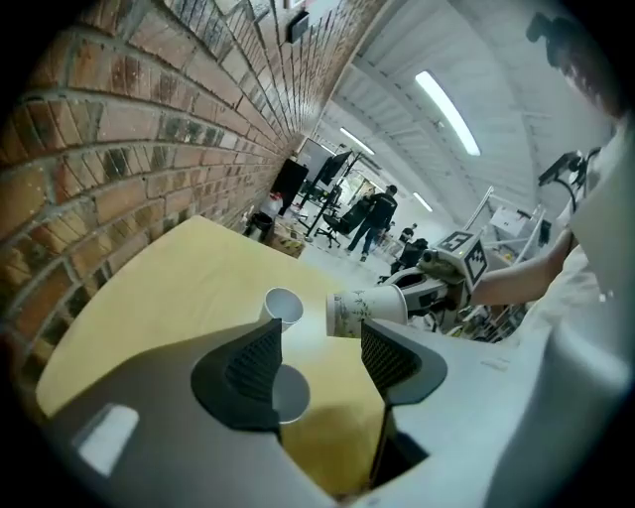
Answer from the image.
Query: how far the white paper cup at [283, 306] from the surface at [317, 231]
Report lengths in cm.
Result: About 293.2 cm
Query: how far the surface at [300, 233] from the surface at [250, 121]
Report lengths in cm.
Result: About 154.2 cm
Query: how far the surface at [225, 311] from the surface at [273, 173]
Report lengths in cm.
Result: About 181.8 cm
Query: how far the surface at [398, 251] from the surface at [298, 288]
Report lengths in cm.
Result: About 450.1 cm
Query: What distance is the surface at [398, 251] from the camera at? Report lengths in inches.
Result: About 166.1 in
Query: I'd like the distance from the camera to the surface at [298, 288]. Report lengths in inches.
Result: About 17.0 in
